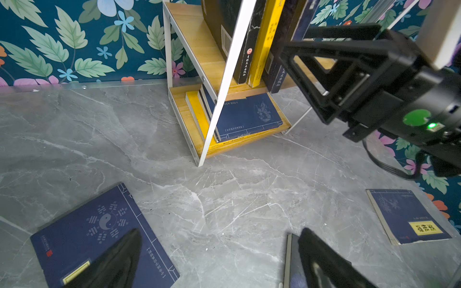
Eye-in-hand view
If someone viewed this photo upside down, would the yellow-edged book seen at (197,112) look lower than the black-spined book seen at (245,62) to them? no
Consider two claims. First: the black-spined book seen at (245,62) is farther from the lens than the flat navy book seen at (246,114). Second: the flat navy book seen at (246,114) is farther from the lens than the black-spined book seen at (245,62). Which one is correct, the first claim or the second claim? the second claim
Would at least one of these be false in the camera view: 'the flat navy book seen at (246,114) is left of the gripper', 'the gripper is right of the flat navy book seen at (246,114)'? yes
